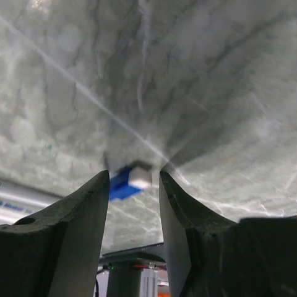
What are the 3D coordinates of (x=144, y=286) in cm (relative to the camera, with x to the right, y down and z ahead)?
(-1.1, 43.3, 75.8)

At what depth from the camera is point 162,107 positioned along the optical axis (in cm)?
9.8

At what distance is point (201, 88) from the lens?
87 mm

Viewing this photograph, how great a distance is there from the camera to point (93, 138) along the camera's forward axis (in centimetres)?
12.0

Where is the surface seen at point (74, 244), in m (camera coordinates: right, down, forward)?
(-0.023, 0.030, 0.076)

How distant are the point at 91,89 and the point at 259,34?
0.191 ft

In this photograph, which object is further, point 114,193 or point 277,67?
point 114,193

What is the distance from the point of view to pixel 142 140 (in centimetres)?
11.8

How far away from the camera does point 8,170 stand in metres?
0.162

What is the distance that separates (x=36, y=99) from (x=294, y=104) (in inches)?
3.96

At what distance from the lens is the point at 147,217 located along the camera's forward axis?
0.229 m

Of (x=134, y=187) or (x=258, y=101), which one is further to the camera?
(x=134, y=187)

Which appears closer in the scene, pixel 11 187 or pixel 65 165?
pixel 65 165

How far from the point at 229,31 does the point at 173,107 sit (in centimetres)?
3.6

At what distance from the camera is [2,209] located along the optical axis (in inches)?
8.25

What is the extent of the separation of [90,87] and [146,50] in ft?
0.089

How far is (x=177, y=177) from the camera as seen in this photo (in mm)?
152
